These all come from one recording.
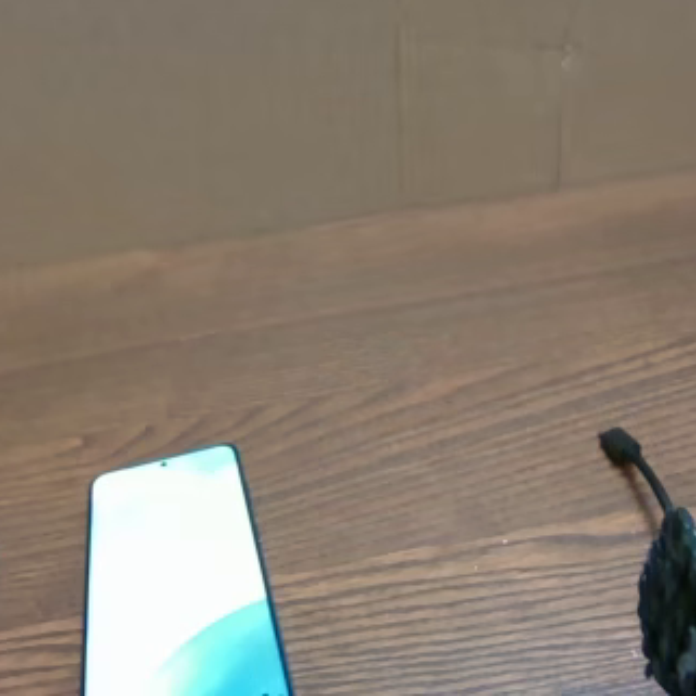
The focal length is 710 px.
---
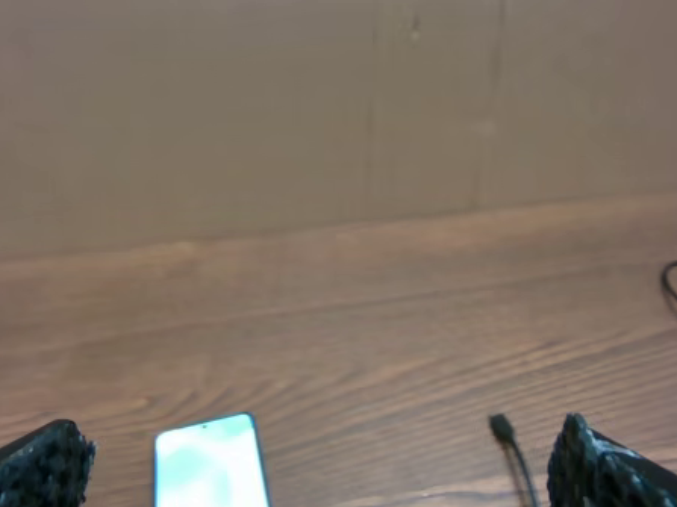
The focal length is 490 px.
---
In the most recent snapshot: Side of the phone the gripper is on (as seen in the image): right
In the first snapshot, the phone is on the left.
